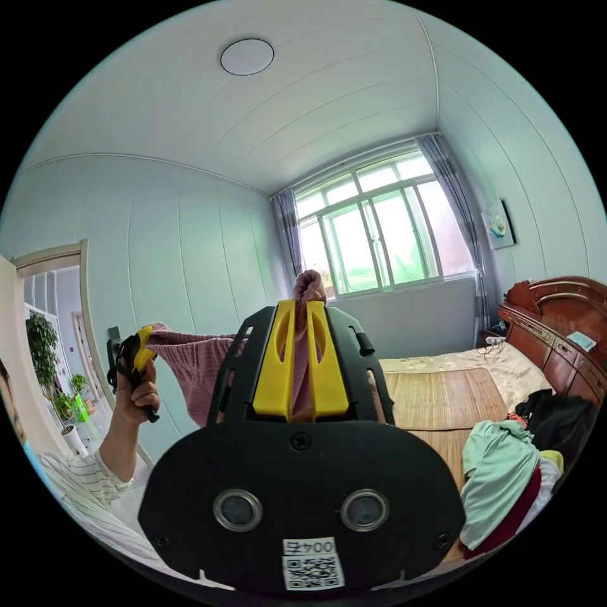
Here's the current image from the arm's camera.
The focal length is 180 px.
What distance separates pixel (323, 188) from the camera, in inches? 107.8 in
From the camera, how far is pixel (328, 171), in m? 2.480 m
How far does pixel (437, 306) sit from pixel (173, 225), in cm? 333.7 cm
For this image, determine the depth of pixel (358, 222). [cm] 250.0 cm
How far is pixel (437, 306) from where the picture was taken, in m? 1.941 m
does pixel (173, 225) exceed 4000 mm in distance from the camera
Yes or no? No
